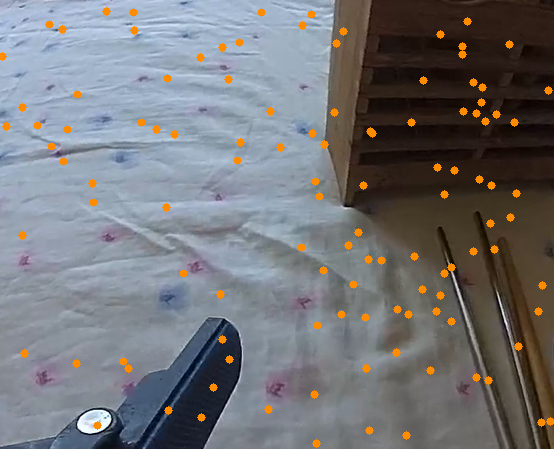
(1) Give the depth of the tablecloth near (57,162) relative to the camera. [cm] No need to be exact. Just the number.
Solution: 26
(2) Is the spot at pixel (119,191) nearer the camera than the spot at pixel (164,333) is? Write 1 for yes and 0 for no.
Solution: 0
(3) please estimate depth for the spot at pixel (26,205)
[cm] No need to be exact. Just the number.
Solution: 24
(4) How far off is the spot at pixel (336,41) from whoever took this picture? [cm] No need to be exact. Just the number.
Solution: 24
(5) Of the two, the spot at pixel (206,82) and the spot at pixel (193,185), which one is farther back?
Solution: spot at pixel (206,82)
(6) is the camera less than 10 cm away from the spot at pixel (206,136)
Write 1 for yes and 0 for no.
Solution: 0
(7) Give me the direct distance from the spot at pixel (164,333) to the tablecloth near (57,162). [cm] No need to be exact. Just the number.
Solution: 13
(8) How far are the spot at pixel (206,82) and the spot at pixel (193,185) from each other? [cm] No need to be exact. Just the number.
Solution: 10
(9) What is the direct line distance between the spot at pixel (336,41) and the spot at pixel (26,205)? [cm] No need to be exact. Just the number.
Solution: 18
